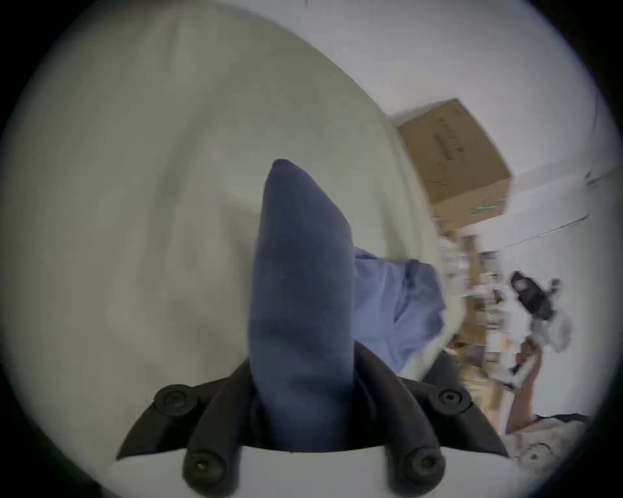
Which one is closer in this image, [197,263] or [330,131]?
[197,263]

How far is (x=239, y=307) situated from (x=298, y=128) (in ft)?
0.507

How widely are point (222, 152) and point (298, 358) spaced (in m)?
0.116

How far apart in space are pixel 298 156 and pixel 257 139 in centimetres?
3.7

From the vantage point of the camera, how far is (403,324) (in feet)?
0.617

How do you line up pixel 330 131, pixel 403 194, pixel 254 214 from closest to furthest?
1. pixel 254 214
2. pixel 330 131
3. pixel 403 194

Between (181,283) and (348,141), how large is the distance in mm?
235

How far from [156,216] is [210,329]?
0.062m

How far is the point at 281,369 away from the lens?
0.062m

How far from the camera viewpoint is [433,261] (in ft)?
1.258

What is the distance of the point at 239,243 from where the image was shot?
0.317 feet

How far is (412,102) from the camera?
0.726m

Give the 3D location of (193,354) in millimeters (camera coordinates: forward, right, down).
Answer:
(71, -60, 53)

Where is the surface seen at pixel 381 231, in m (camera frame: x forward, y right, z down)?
(0.210, 0.083, -0.021)

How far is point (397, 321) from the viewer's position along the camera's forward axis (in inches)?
7.25

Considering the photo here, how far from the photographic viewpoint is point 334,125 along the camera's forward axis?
19.7 centimetres

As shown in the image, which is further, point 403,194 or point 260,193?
point 403,194

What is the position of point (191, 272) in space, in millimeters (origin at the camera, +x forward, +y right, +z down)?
(78, -59, 11)

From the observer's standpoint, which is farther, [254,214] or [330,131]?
[330,131]

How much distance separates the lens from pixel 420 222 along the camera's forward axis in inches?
14.41

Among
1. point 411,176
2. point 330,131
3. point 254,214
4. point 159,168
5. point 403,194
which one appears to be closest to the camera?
point 159,168

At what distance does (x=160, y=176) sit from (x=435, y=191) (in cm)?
102.8

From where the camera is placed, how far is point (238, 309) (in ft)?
0.297
